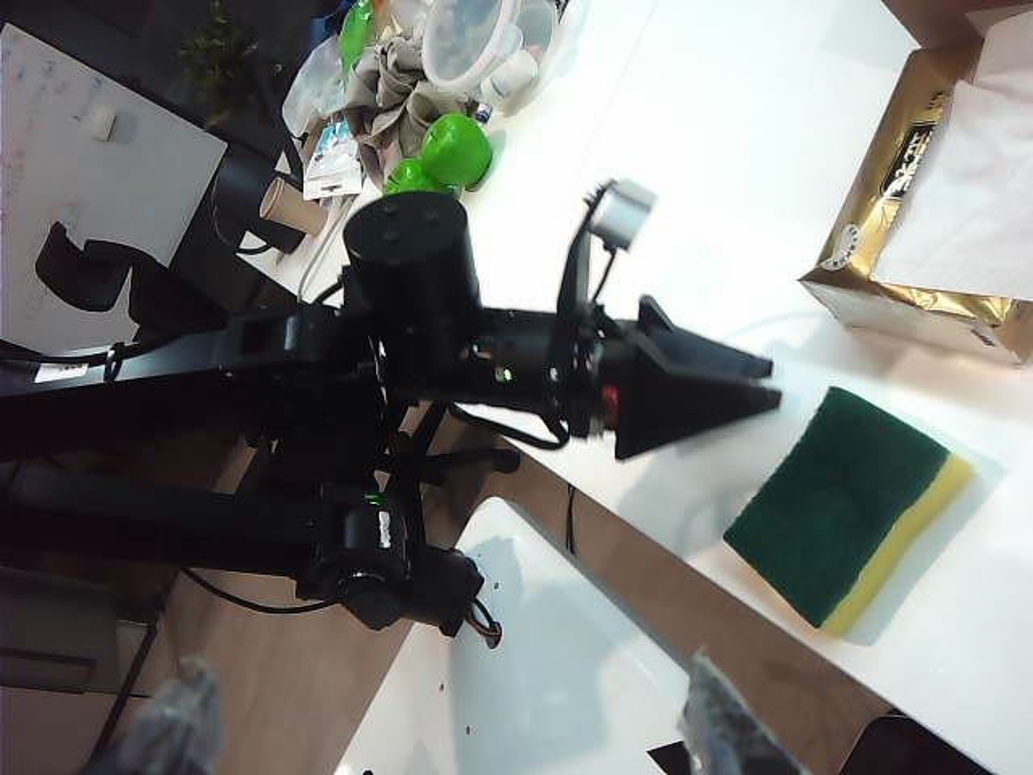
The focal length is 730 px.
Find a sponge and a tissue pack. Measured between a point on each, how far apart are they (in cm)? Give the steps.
Sponge: at (838, 502), depth ≈ 36.3 cm
Tissue pack: at (922, 212), depth ≈ 33.9 cm
Difference in the image plane ≈ 14.0 cm
Depth difference = 36.3 − 33.9 = 2.4 cm
Distance = √(difference in the image plane² + depth difference²) = √(14.0² + 2.4²) = 14.2 cm
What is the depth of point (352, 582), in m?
0.512
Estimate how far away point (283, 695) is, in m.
2.638
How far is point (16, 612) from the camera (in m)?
3.007
